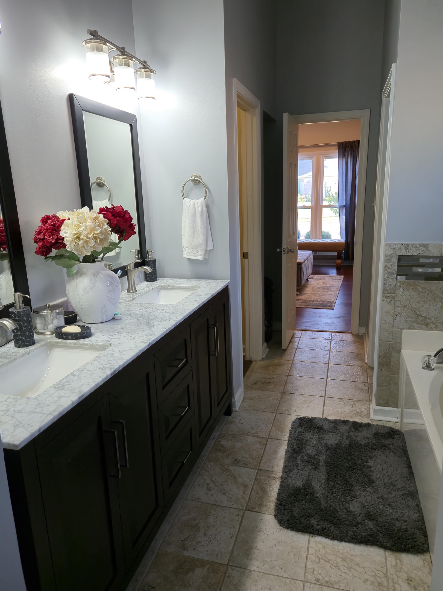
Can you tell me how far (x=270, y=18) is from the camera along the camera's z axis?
356cm

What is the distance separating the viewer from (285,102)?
3.92m

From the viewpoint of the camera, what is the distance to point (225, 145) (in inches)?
98.0

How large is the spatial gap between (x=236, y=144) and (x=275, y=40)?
5.77ft

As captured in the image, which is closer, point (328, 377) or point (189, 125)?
point (189, 125)

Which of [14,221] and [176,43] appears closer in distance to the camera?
[14,221]

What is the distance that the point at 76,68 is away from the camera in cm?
199

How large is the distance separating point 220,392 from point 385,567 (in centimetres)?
121

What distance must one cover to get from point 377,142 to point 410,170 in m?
1.52

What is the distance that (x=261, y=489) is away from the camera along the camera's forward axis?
2108mm

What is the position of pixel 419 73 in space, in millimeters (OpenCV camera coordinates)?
(1033, -1158, 2211)

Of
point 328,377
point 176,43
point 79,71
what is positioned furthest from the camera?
point 328,377

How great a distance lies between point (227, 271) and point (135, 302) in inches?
26.1

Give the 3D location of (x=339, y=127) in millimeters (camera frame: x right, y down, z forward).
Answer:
(2150, -3069, 7742)

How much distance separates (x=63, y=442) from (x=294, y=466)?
4.84ft

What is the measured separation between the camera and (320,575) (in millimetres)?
1642

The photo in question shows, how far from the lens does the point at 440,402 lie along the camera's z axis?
2076 mm

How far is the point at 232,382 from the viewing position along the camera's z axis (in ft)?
9.20

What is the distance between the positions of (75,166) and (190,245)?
0.83m

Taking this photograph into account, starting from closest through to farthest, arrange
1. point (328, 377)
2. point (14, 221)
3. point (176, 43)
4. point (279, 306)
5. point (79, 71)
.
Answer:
1. point (14, 221)
2. point (79, 71)
3. point (176, 43)
4. point (328, 377)
5. point (279, 306)

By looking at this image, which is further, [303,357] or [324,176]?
[324,176]

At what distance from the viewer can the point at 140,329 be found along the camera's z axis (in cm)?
175

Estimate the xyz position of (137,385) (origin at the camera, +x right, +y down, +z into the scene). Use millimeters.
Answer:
(-303, 327, 1539)
